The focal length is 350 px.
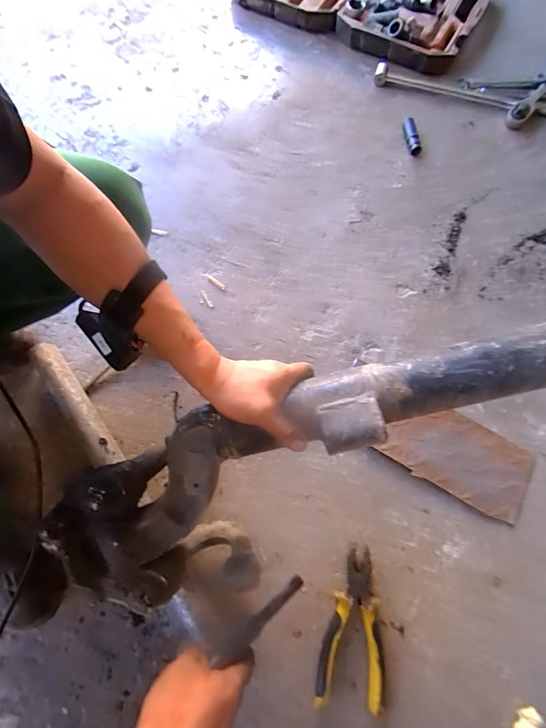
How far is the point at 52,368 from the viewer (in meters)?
0.527

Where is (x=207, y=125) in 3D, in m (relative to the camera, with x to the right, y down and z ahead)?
(-0.138, -0.502, 0.729)

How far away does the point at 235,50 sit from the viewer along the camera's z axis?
0.786 metres

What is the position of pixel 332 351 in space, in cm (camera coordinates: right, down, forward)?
(10.2, -2.2, 58.9)

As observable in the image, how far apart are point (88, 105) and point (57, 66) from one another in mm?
146

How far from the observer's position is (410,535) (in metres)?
0.500

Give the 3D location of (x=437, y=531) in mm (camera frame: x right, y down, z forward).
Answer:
(237, 242, 500)

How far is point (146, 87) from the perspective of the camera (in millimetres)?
748

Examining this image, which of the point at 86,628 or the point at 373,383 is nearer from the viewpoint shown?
the point at 373,383

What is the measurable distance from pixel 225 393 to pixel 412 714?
476mm

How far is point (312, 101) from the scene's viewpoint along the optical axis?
29.67 inches

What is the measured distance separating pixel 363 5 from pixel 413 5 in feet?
0.371

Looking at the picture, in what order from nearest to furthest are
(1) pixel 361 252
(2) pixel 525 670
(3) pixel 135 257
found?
1. (3) pixel 135 257
2. (2) pixel 525 670
3. (1) pixel 361 252

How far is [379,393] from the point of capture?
363mm

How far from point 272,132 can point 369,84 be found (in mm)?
257

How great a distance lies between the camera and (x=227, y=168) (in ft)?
2.295

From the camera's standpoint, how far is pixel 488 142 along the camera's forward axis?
741mm

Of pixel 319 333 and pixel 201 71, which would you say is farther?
pixel 201 71

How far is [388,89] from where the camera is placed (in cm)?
76.4

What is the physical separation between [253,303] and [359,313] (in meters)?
0.188

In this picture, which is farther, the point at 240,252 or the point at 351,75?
the point at 351,75

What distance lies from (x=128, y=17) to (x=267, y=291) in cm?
76.6

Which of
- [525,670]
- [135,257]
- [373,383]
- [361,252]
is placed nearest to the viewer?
[135,257]
